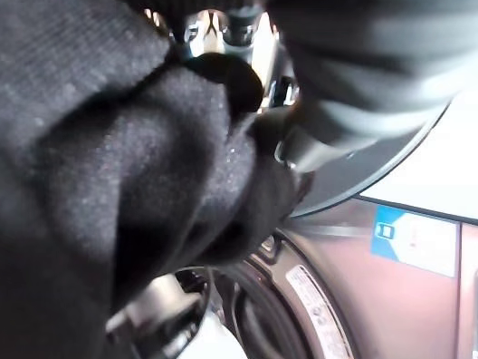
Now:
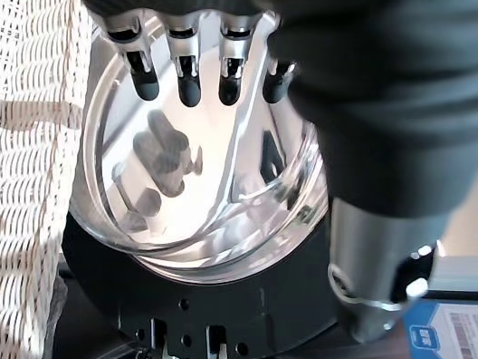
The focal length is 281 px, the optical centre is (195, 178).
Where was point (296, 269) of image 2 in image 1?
hidden
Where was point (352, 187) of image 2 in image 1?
on the gripper
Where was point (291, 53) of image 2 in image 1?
on the gripper
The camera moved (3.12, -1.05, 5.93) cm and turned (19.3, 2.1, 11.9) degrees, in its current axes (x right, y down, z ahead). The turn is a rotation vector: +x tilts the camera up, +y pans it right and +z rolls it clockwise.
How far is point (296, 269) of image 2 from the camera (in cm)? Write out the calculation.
Match in image 1: hidden, so can't triangulate
Depth: about 22.2 cm
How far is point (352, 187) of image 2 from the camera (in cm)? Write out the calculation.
Match in image 1: it moves with the camera, so can't triangulate
Depth: about 6.3 cm
